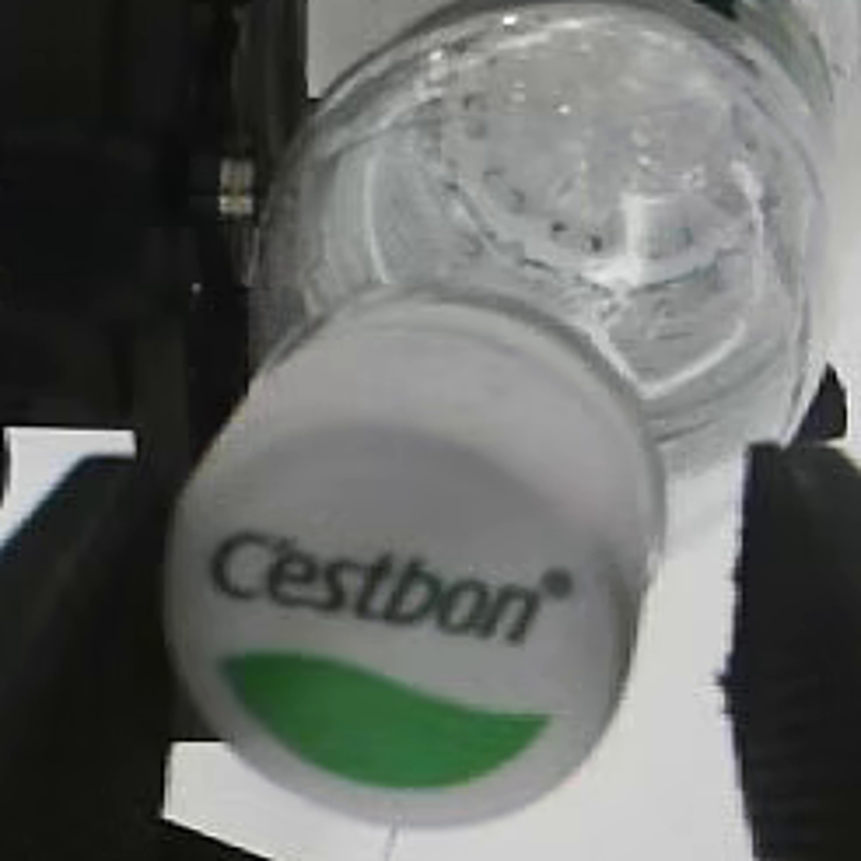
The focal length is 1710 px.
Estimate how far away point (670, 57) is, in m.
0.168
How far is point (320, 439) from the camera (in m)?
0.107
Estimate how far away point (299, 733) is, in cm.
11.3
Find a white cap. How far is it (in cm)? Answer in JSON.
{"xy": [418, 526], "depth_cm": 10.6}
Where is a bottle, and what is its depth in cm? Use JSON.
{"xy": [463, 467], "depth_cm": 10.6}
